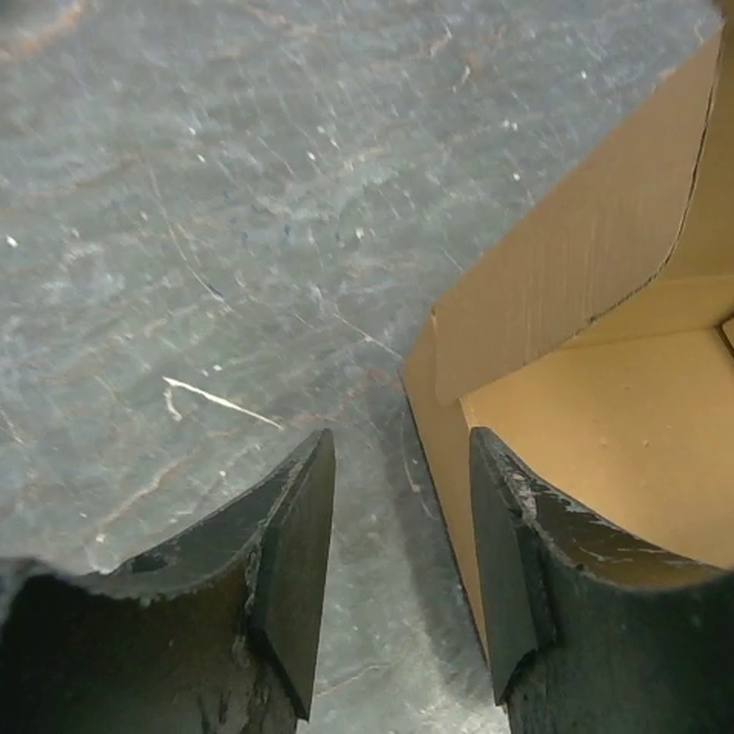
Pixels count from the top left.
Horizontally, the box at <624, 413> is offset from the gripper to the right.
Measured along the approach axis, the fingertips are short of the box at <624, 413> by 5.2 in.
